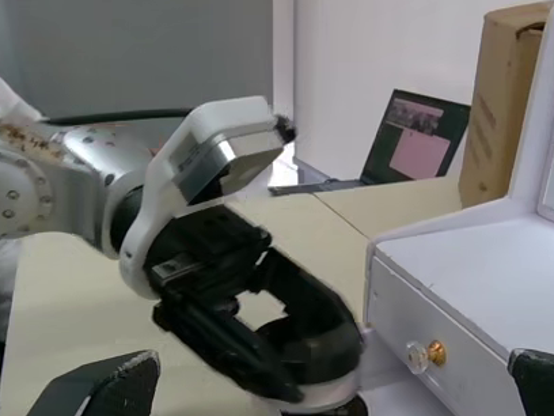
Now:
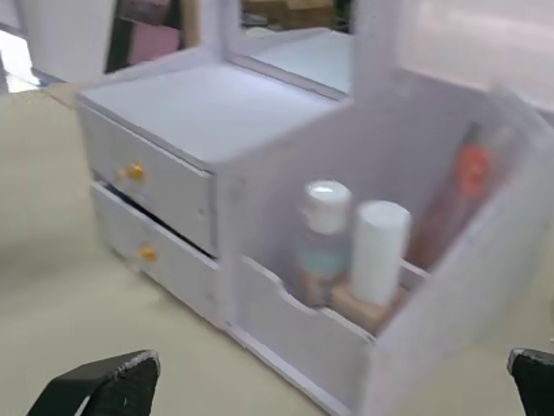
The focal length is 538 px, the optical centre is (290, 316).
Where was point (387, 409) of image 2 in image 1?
out of view
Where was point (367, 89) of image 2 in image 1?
out of view
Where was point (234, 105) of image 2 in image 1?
out of view
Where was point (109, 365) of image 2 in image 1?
on the gripper
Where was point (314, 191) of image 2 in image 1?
out of view
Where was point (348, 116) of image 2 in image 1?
out of view
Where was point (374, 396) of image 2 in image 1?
out of view
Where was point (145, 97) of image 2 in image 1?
[449, 257]
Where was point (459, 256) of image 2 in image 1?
out of view
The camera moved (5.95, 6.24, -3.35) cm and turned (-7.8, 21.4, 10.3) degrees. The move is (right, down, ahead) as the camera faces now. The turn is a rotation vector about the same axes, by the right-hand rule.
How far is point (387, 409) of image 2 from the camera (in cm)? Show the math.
Same point in image 1: out of view, so can't triangulate
Estimated depth ~ 30.1 cm
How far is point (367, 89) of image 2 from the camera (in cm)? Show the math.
Same point in image 1: out of view, so can't triangulate
Estimated depth ~ 33.2 cm
